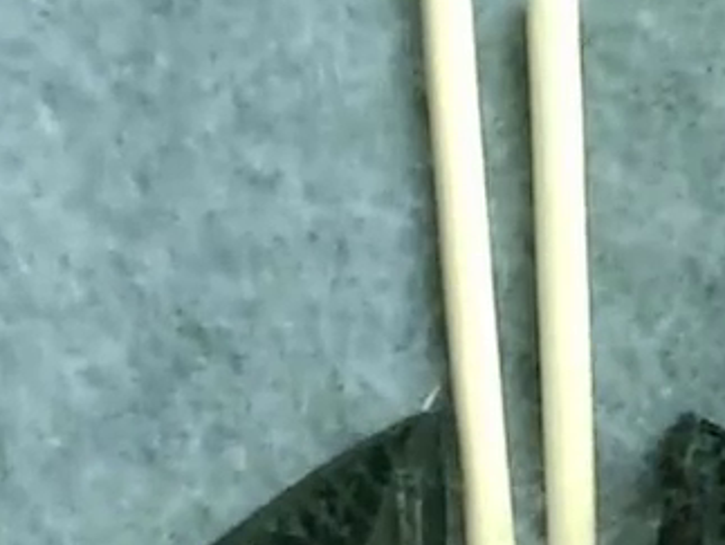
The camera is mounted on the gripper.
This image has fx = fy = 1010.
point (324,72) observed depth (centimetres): 11.6
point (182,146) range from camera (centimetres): 11.9
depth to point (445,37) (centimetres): 11.1
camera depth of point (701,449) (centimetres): 11.0
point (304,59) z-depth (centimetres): 11.6
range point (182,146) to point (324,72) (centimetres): 1.8
